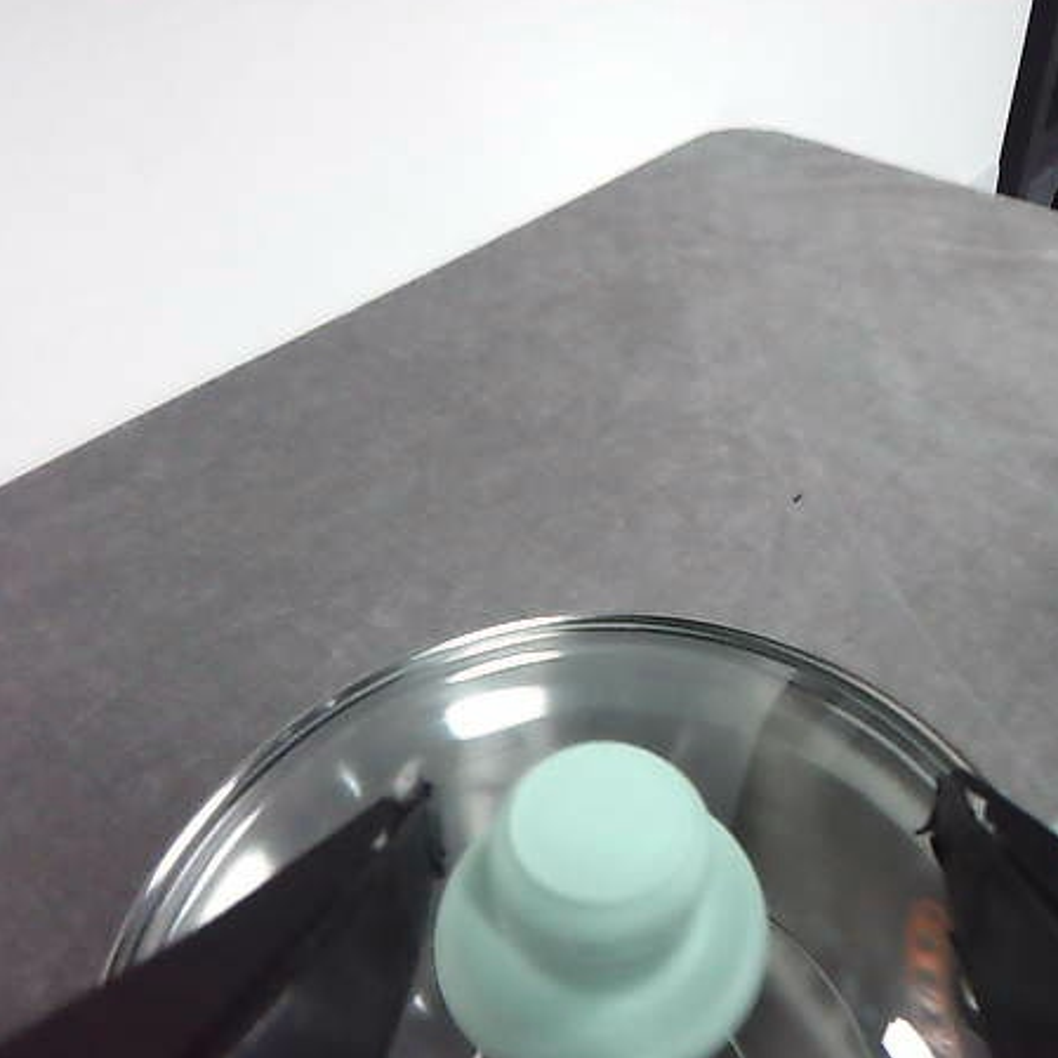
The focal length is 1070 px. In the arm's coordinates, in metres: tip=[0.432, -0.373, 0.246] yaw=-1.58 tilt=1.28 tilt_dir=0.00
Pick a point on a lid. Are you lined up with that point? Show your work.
Lid: pixel (816, 769)
Going straight down, the gripper lands at: (706, 1012)
Offset right in the image: about 0.022 m
Offset up in the image: about 0.062 m
Image right, in the arm's axes = (cos(yaw), sin(yaw)) = (cos(-1.58), sin(-1.58)) = (-0.009, -1.000)
Image up, in the arm's axes = (-sin(yaw), cos(yaw)) = (1.000, -0.009)
Move = offset right * image right + offset up * image up = 0.022 * (-0.009, -1.000) + 0.062 * (1.000, -0.009) = (0.062, -0.023) m
Goal = tip + move = (0.432, -0.373) + (0.062, -0.023) = (0.494, -0.396) m
Distance to move = sqrt(0.062^2 + (-0.023)^2) = 0.066 m
Lined up (within 0.02 m)? 0.066 >= 0.02, so no
